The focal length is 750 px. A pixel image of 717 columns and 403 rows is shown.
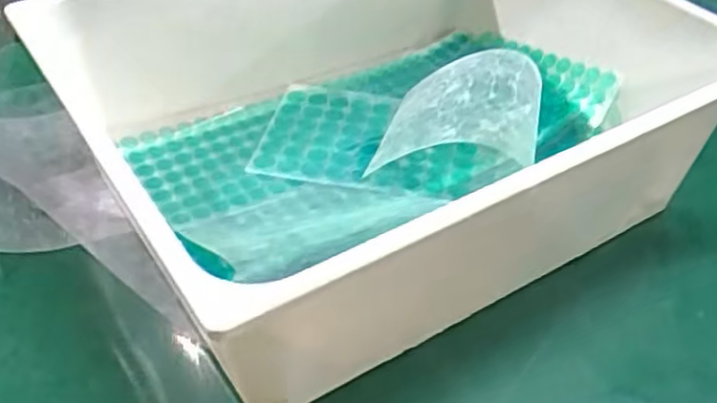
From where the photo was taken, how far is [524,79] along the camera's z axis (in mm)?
490

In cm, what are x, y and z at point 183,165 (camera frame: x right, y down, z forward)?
(-11.3, -2.3, 48.0)

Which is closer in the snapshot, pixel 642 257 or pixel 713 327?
pixel 713 327

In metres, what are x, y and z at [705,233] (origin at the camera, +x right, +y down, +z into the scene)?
(0.225, 0.021, 0.484)

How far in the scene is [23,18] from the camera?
0.43 m

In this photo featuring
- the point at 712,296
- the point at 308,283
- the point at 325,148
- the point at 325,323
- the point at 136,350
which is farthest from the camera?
the point at 325,148

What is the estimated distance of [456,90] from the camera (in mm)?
487

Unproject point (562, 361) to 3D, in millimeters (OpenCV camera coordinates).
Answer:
(110, 86, 402)

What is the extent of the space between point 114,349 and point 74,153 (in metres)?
0.17

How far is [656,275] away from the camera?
17.94 inches

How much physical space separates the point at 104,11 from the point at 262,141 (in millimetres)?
128

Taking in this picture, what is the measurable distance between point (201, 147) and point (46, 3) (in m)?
0.13

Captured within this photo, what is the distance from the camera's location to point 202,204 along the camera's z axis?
17.79 inches

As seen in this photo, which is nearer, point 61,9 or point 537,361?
point 537,361

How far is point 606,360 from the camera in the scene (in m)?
0.40

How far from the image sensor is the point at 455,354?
0.41 metres

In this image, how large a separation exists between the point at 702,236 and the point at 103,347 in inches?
14.63

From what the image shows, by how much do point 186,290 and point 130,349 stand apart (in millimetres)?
140

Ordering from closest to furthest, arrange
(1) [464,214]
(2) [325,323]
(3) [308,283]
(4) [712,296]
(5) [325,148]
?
1. (3) [308,283]
2. (1) [464,214]
3. (2) [325,323]
4. (4) [712,296]
5. (5) [325,148]

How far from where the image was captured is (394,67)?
587mm

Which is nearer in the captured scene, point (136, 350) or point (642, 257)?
point (136, 350)

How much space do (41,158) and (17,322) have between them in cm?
14.2

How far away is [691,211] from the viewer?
498mm
